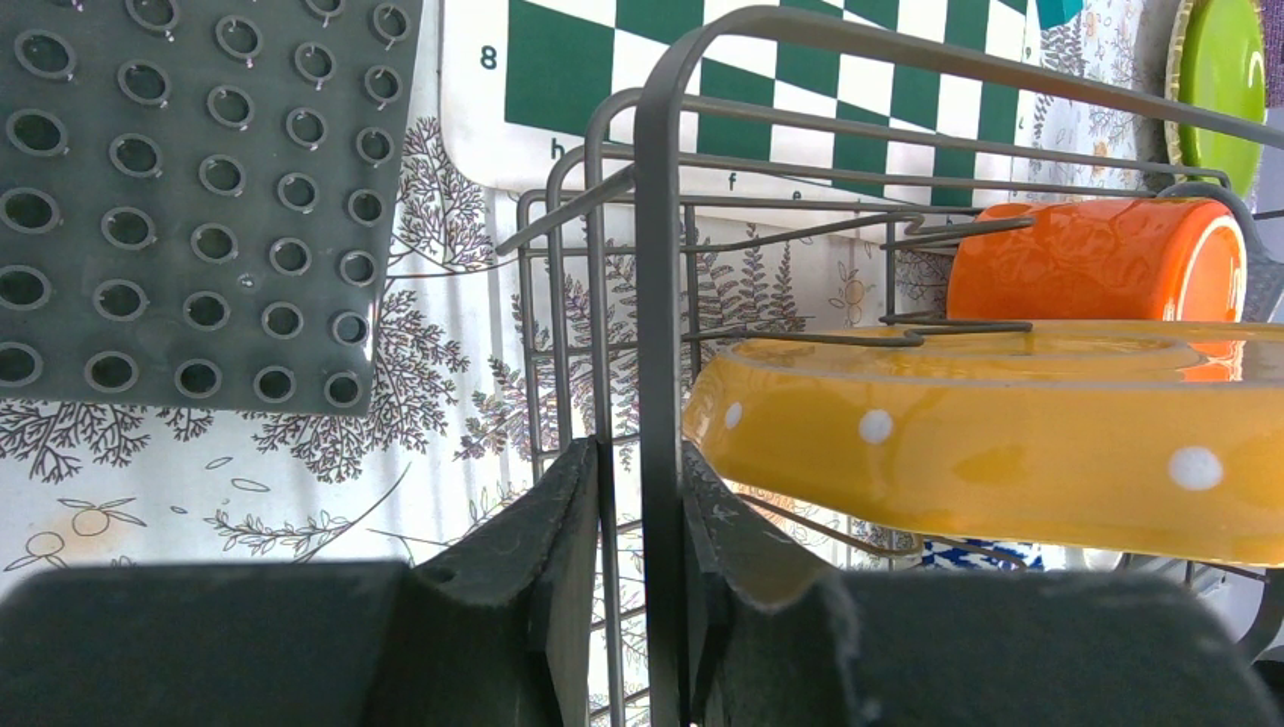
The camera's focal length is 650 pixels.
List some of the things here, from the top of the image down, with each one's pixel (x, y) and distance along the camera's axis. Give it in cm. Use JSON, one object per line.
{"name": "green plate", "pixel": [1216, 61], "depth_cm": 45.6}
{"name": "green white chessboard", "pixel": [523, 81], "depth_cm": 19.8}
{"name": "gray perforated mat", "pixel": [197, 197], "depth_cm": 15.0}
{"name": "orange mug", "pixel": [1184, 259], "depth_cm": 24.0}
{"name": "yellow polka dot bowl", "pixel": [1160, 438], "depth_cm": 10.5}

